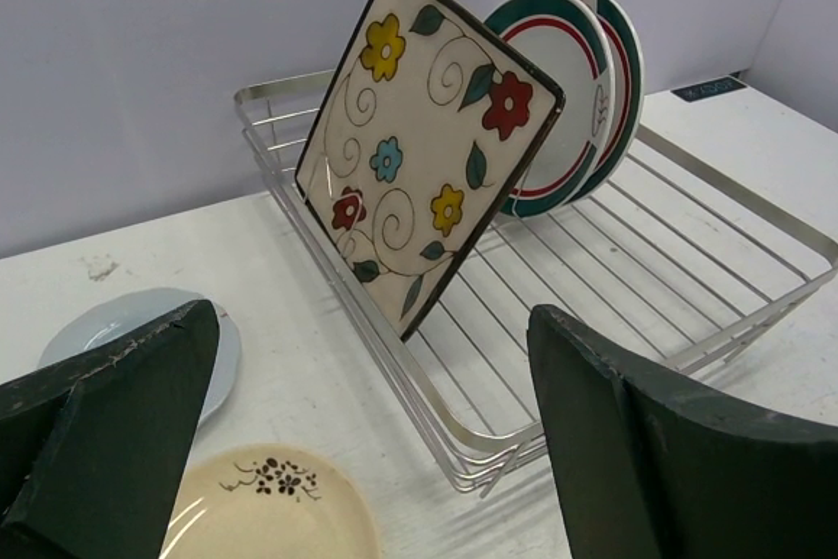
Which way must the square floral plate @ [434, 116] move to reach the cream plate @ [267, 520], left or right?

Left

Is a 11 cm forward movement of the gripper going to overshoot the square floral plate @ [434, 116] with the fingertips? Yes or no?

No

If the cream plate @ [267, 520] were slid to the square floral plate @ [434, 116], which way would it move in the image, down or up?

Up

